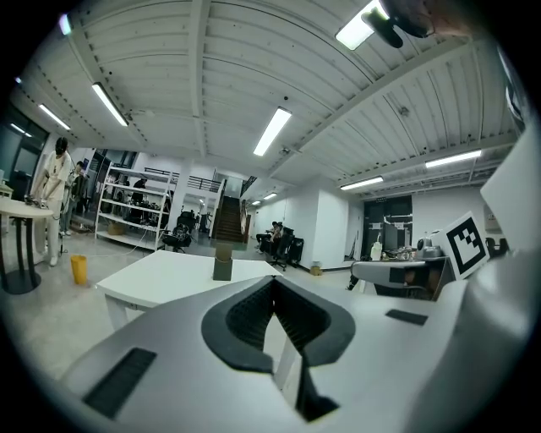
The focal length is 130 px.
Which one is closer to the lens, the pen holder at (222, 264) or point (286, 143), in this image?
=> pen holder at (222, 264)
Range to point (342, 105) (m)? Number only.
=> 1.359
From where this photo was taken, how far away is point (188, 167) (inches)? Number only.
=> 117.5
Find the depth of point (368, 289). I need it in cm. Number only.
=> 215.9
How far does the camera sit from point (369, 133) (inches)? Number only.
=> 65.5
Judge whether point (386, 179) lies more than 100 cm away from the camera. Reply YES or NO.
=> YES
